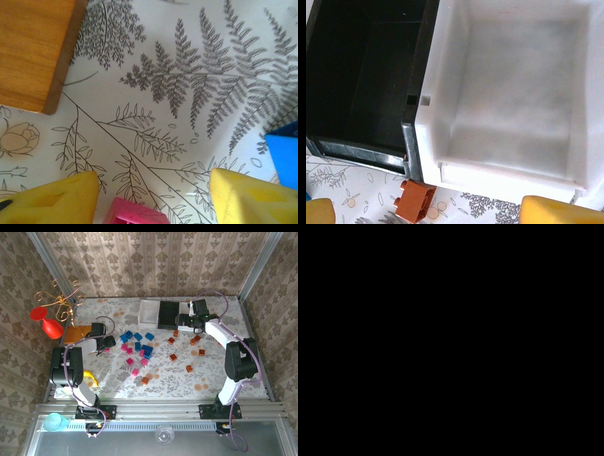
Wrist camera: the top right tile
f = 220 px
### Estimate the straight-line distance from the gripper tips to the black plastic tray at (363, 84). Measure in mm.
193 mm

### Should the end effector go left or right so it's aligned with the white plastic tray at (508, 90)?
right

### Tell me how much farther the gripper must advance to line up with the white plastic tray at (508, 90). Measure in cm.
13.1 cm

